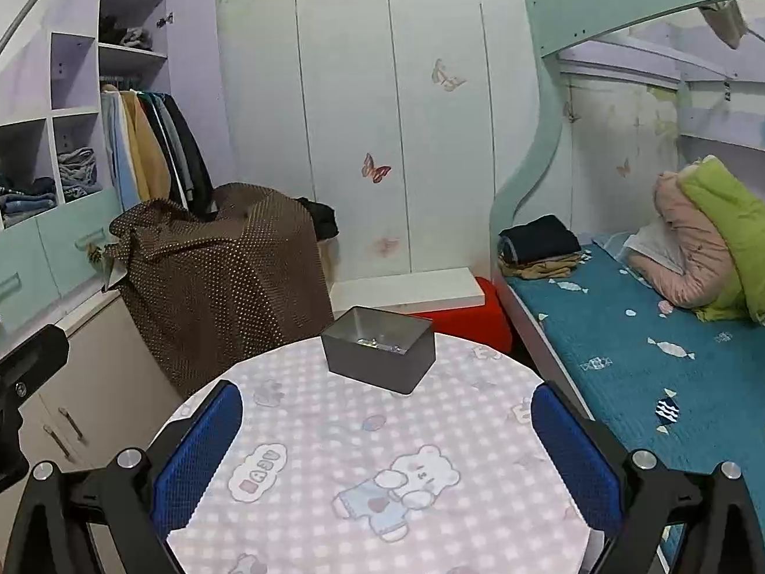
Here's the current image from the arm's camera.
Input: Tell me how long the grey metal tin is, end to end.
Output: 17.0 cm
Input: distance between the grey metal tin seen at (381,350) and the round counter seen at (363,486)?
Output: 17.9 cm
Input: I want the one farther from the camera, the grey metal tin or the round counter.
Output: the grey metal tin
